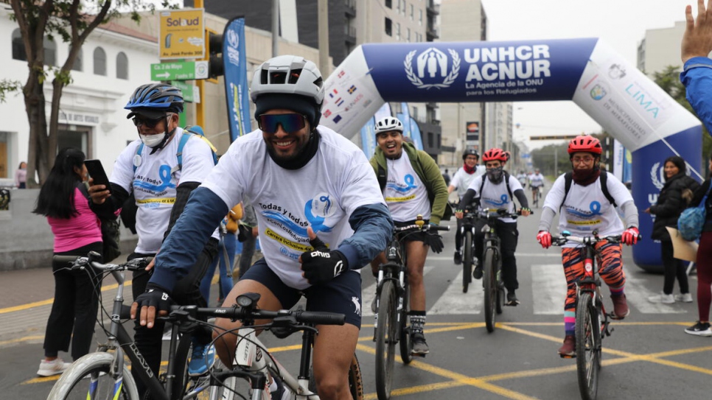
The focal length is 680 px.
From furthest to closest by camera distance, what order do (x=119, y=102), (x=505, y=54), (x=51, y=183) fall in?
(x=119, y=102) > (x=505, y=54) > (x=51, y=183)

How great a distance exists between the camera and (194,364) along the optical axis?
381 cm

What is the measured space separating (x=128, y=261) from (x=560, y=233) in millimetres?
3433

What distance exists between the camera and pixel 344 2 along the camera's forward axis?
52.5m

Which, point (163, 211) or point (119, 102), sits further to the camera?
point (119, 102)

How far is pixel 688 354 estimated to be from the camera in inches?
233

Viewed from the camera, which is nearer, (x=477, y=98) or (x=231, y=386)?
(x=231, y=386)

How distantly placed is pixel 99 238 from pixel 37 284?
15.5 feet

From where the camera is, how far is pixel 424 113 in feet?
248

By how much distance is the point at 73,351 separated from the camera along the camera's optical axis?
471cm

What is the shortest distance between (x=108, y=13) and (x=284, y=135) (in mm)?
12637

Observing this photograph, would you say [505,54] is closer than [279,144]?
No

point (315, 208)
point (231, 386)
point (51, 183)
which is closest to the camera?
point (231, 386)

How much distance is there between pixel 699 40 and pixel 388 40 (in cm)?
5819

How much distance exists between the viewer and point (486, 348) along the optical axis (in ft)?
20.2

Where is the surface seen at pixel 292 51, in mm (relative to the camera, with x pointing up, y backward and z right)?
(7978, -36406, -3394)

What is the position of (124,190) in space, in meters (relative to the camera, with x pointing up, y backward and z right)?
(0.06, -4.15, -1.42)

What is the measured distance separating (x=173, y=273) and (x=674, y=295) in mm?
7574

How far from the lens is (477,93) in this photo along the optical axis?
11.2m

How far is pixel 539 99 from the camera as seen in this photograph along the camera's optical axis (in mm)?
11297

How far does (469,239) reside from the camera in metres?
9.23

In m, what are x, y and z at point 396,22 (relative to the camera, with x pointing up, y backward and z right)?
(16.85, -64.12, 3.81)

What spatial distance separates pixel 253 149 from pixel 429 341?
3.98m
